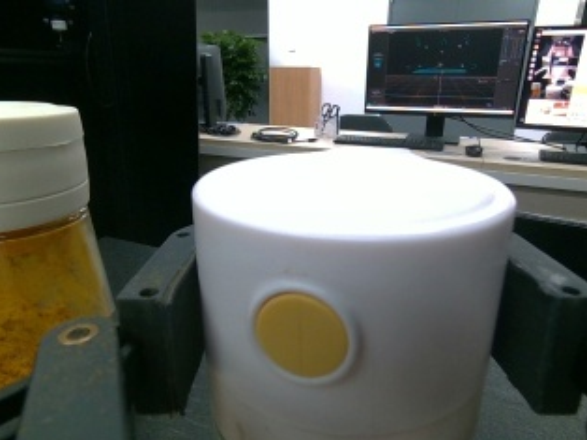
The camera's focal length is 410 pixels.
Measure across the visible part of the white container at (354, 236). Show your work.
Physical size ≈ 5.1 cm
Edges: (202, 298), (498, 298)
Size in the image = 498 − 202 = 296 px
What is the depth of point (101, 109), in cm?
141.3
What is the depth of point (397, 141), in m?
1.67
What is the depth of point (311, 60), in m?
3.79
